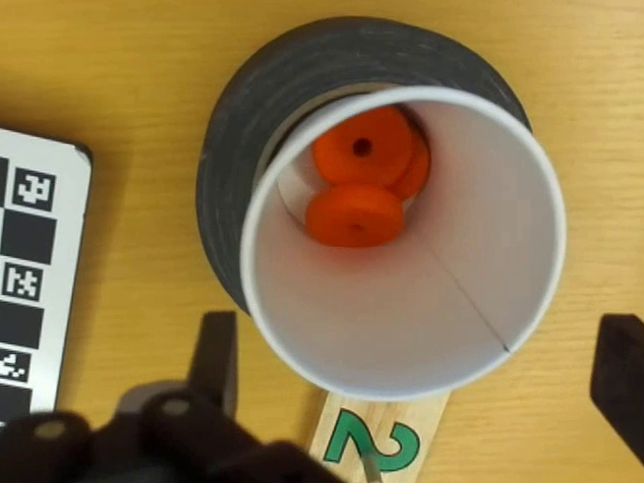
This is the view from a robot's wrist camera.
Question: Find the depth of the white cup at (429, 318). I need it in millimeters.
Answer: 235 millimeters

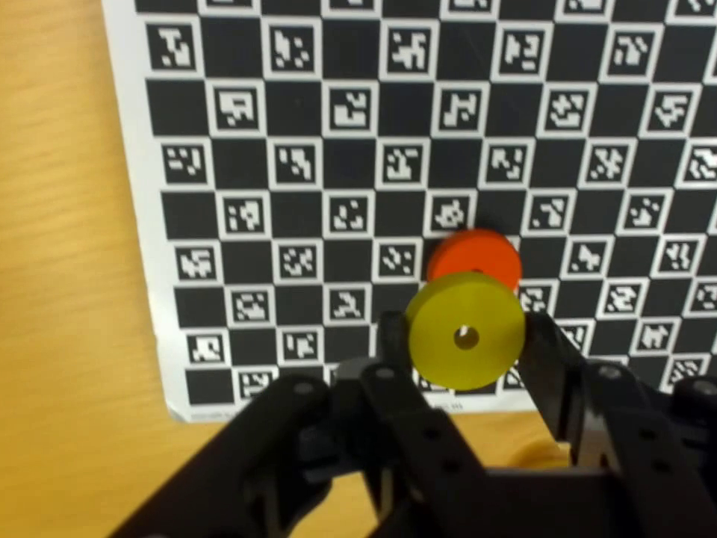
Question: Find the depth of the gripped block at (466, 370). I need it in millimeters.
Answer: 162 millimeters

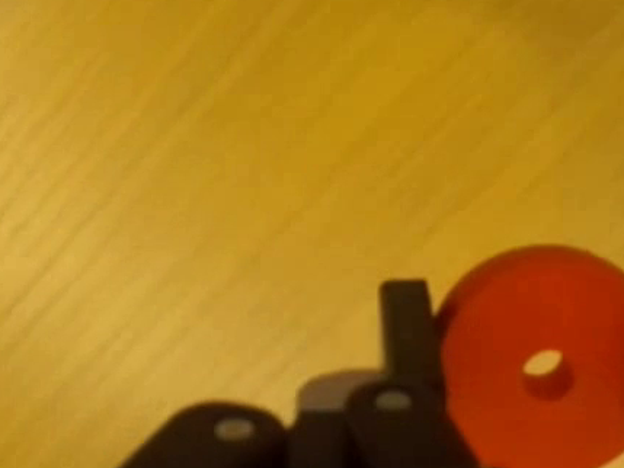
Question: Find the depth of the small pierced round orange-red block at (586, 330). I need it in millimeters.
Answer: 158 millimeters

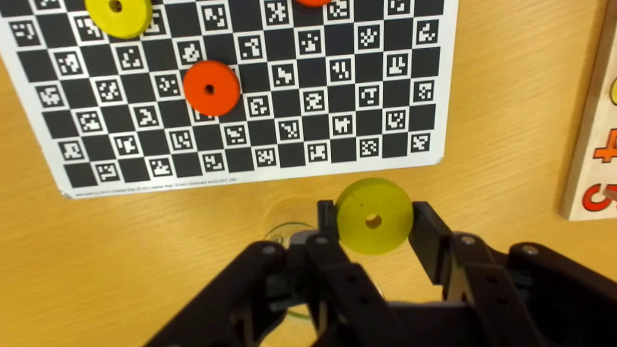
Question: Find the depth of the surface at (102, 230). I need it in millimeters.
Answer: 293 millimeters

